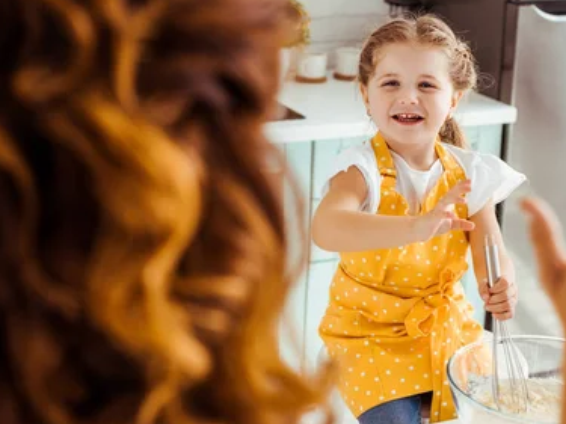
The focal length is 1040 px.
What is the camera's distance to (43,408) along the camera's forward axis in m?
0.60

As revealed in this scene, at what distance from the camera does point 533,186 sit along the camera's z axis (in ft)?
9.67

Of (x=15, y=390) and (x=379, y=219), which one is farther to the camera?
(x=379, y=219)

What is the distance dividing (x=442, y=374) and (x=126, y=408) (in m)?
1.31

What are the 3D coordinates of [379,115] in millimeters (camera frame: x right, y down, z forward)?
(178, -178, 1913)

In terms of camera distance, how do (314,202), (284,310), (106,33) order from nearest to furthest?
(106,33), (284,310), (314,202)

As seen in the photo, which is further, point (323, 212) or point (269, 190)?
point (323, 212)

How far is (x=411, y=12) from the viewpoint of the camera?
3.06 m

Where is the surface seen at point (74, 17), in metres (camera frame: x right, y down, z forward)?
(-0.11, -0.10, 0.56)

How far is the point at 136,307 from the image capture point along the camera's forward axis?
1.96 ft

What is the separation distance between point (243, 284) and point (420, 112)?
4.31ft

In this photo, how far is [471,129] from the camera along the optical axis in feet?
9.16

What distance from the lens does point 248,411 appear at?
66cm

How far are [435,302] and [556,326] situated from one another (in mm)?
1338

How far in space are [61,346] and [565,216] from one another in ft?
8.58

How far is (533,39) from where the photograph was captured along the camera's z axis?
2820 mm

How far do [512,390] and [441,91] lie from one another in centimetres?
67

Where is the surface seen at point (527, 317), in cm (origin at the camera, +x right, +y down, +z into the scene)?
(74, 32, 315)

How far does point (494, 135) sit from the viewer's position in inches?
113

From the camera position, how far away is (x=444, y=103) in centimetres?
191

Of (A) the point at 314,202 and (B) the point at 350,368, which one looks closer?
(B) the point at 350,368

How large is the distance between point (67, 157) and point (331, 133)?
78.6 inches

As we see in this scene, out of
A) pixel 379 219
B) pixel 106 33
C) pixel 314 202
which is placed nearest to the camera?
pixel 106 33
